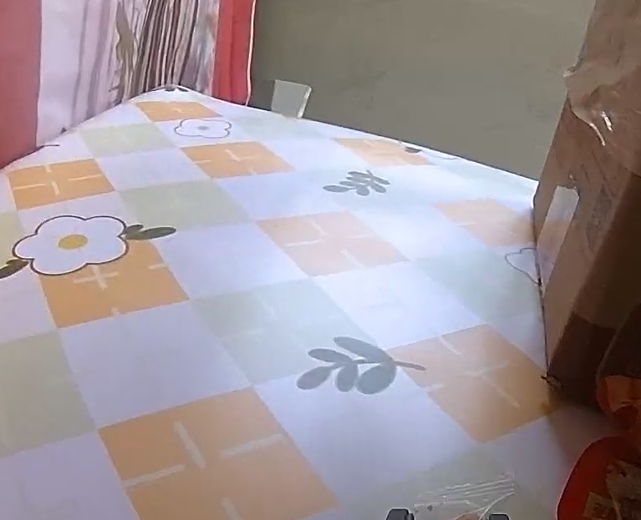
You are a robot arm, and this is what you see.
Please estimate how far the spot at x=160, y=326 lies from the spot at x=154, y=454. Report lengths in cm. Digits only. 6.3
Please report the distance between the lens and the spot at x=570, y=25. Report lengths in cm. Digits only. 125.6
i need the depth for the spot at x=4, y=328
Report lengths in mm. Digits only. 219
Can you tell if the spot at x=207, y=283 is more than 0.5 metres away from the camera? no
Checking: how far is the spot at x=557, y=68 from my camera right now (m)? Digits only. 1.305
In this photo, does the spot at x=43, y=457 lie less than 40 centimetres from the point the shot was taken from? yes
